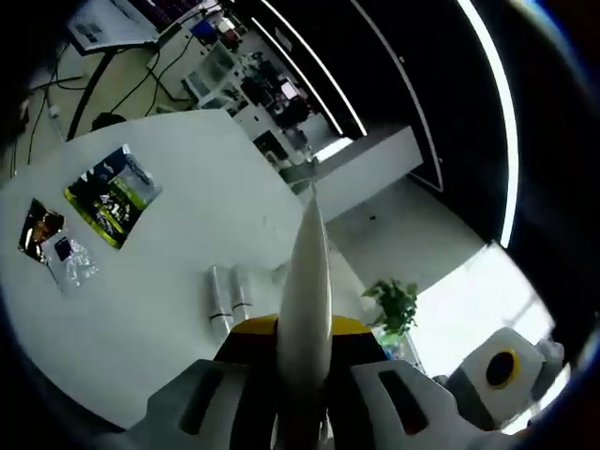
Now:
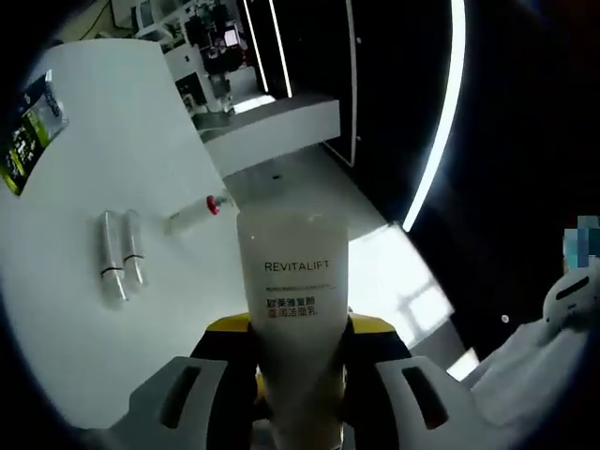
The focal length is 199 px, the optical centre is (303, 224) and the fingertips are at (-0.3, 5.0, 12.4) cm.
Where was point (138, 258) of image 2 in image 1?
[247, 306]
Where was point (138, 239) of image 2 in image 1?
[246, 289]
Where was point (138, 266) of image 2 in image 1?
[247, 313]
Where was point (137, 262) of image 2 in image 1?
[246, 310]
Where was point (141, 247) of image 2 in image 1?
[249, 296]
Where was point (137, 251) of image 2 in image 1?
[245, 300]
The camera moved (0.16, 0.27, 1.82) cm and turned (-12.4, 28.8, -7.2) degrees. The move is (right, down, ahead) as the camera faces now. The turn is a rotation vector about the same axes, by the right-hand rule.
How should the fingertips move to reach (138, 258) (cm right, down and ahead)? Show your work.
Match in image 1: (247, 306)
Lens distortion: too large to triangulate
Depth by eye ≈ 21.0 cm
Right of the camera ≈ -23.8 cm
Down from the camera ≈ 4.8 cm
From the fingertips = (right, down, depth) - fingertips = (-23.8, 4.8, 21.0) - (-0.3, 5.0, 12.4) = (-23.5, -0.2, 8.6) cm
If I closed now, would that point be between the fingertips? no
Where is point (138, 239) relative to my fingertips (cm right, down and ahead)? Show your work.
Match in image 1: (246, 289)
Lens distortion: too large to triangulate
Depth by eye ≈ 22.3 cm
Right of the camera ≈ -24.9 cm
Down from the camera ≈ 2.2 cm
From the fingertips = (right, down, depth) - fingertips = (-24.9, 2.2, 22.3) - (-0.3, 5.0, 12.4) = (-24.6, -2.8, 9.9) cm
If I closed now, would that point be between the fingertips? no
